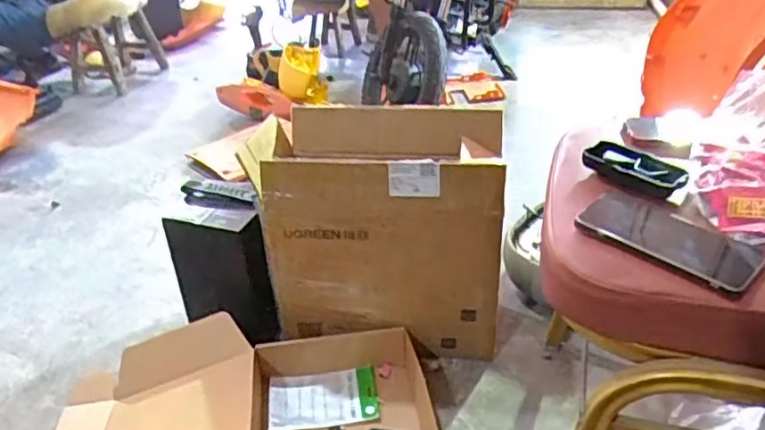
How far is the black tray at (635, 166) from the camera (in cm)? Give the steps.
Opposite edges: (583, 151), (683, 187)
True span ≈ 12.0 cm
Apparent span = √((683 - 583)² + (187 - 151)²) = 106 px
Focal length ≈ 640 px
Distance from the camera = focal length · true span / apparent span = 640 · 12.0 / 106 = 72.5 cm
